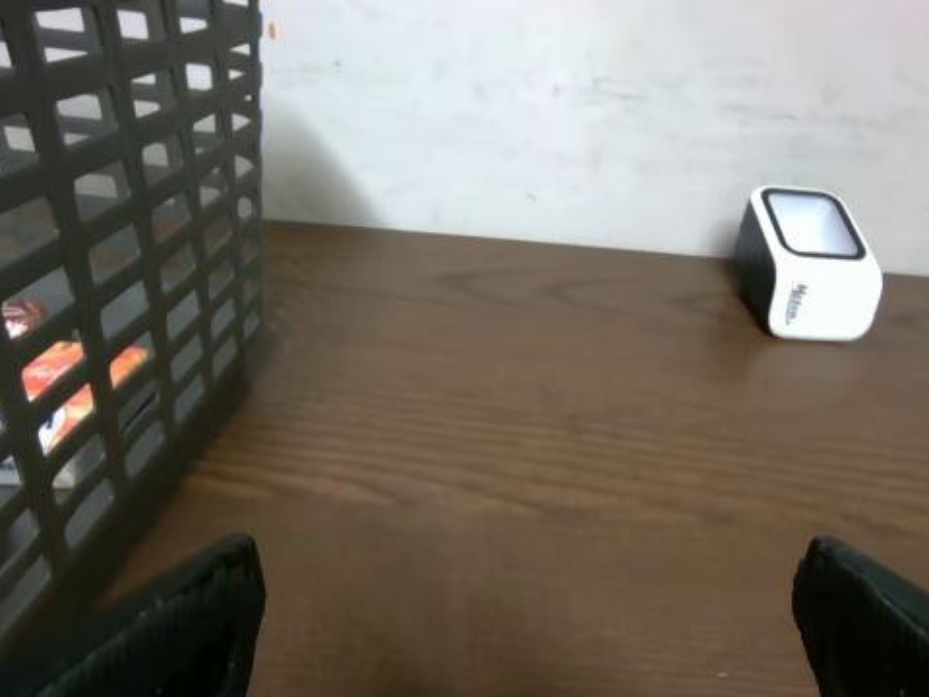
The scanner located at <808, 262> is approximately 0.12m in width.
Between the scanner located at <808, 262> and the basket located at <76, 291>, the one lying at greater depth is the scanner.
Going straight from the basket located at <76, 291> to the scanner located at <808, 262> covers 0.44m.
